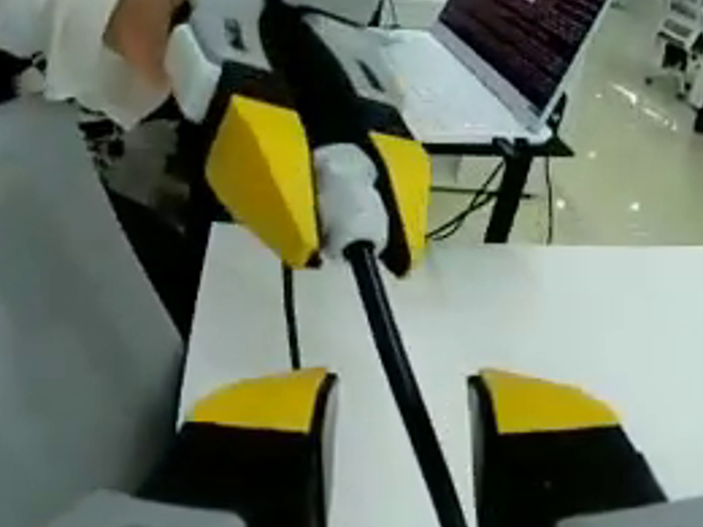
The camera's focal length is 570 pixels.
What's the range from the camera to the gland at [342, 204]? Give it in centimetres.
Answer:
14.4 cm
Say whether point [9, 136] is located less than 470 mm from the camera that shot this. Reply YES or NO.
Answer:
YES
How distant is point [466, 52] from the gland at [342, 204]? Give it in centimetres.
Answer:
62.3 cm
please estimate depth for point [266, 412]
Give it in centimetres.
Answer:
9.6 cm
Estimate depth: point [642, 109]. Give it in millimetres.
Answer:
3512 mm
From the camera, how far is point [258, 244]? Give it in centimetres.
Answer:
59.4 cm
